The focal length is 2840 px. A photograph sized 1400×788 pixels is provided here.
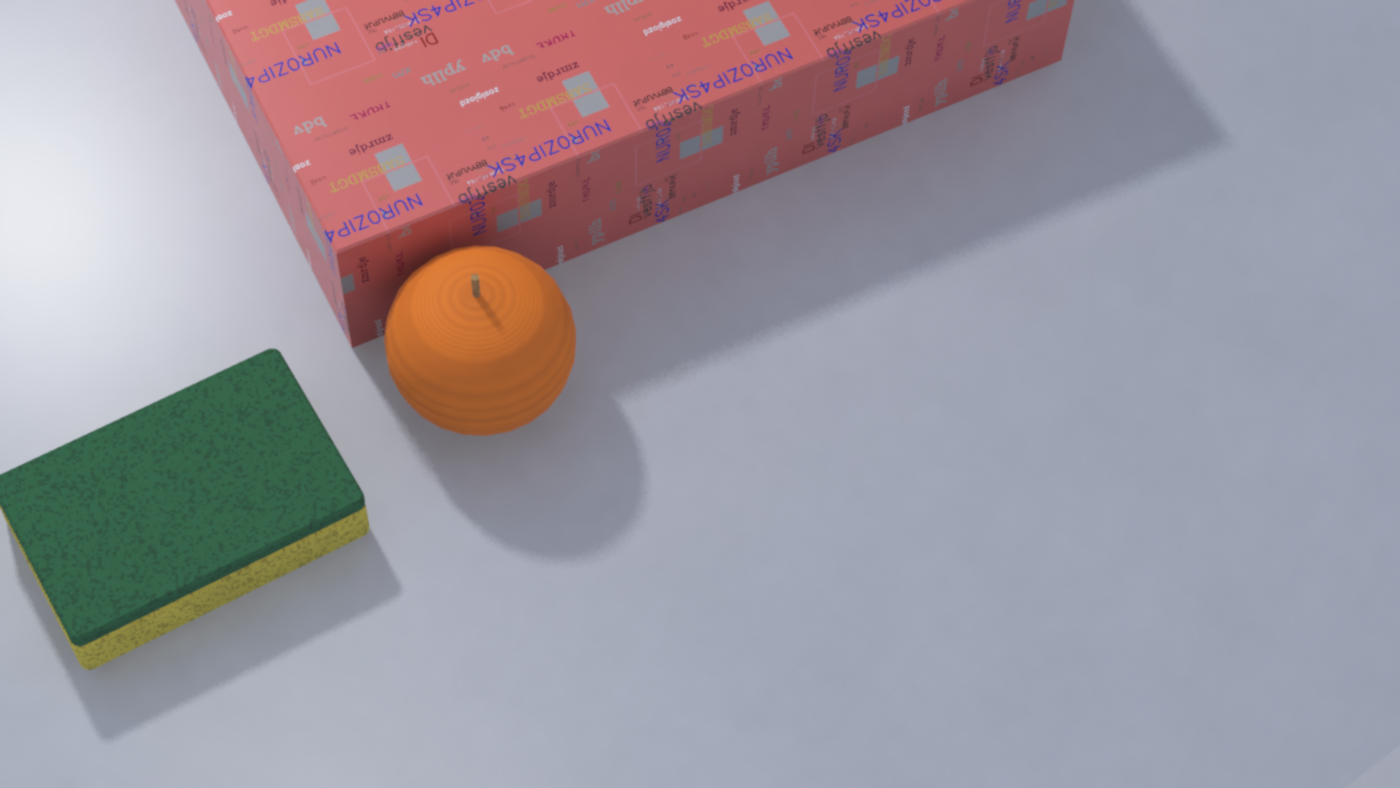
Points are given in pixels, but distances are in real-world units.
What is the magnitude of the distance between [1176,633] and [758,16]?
0.242 metres

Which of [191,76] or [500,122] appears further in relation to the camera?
[191,76]

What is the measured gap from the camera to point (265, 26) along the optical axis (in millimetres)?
927

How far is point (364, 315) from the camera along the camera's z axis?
3.025 ft

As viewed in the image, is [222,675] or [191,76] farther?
[191,76]

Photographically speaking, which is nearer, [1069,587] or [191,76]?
[1069,587]

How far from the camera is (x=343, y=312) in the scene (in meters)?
0.920

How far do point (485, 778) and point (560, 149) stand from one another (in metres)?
0.201

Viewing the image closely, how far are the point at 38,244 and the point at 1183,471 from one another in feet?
1.273

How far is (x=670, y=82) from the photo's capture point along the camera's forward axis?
91.9cm

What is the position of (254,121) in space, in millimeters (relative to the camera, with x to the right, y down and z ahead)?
(-147, -90, 938)

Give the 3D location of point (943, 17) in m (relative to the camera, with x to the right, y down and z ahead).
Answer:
(0.081, -0.125, 0.939)

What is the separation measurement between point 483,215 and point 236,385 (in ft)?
0.312

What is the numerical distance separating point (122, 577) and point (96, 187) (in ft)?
0.536

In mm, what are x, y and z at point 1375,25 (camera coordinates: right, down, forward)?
(241, -131, 1011)

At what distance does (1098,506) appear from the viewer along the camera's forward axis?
91.3 cm

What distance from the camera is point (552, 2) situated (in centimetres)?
93.5

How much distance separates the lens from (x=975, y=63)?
3.194 feet

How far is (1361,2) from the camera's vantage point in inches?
40.01

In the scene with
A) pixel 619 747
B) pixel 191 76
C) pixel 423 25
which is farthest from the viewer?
pixel 191 76

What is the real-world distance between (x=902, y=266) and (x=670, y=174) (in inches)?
3.36

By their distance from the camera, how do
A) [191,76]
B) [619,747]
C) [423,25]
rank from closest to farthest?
[619,747] < [423,25] < [191,76]

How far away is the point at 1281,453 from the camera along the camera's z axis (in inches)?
36.36
